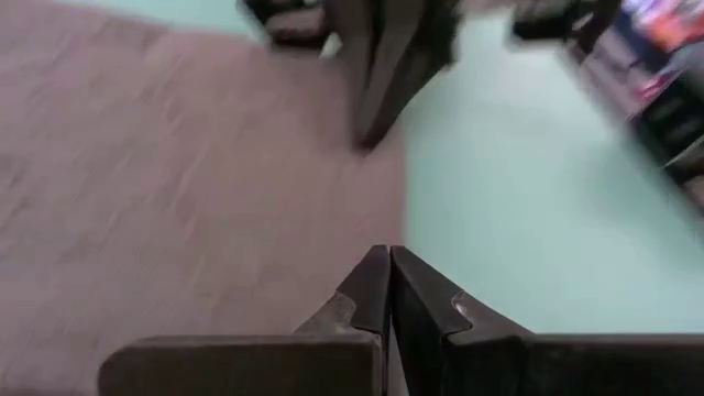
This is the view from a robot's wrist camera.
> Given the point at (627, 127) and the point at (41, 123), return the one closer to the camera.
Going with the point at (41, 123).
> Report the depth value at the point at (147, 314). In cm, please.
That's 12.7 centimetres.
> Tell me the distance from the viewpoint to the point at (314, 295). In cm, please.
It's 13.8 centimetres away.
